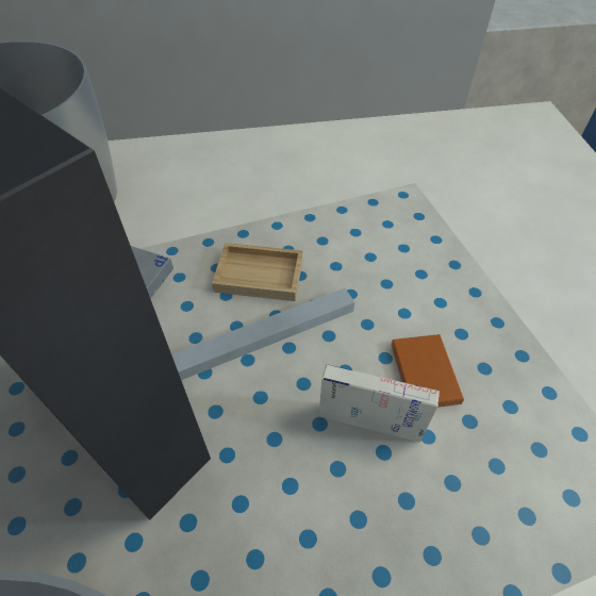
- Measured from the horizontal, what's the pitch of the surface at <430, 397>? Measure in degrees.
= 1
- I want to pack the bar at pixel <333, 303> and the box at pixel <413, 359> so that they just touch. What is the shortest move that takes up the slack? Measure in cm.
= 4.2
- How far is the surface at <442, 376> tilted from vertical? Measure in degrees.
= 90
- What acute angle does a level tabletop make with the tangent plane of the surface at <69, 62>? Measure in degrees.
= 90
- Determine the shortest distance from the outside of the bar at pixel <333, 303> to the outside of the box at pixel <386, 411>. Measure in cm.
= 6.2
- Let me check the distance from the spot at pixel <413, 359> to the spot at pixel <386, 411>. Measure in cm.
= 6.6
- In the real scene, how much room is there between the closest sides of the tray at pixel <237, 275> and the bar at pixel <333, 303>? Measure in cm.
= 1.3
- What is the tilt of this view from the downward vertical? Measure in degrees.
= 38
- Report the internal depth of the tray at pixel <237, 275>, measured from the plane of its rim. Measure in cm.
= 0.8
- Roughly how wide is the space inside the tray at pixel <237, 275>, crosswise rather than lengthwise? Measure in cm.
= 4.0
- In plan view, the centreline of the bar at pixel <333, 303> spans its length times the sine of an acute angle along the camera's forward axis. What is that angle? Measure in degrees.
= 26
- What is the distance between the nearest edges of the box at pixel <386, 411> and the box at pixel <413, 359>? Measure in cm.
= 1.1
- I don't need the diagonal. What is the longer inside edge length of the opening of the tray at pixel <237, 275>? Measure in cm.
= 6.2
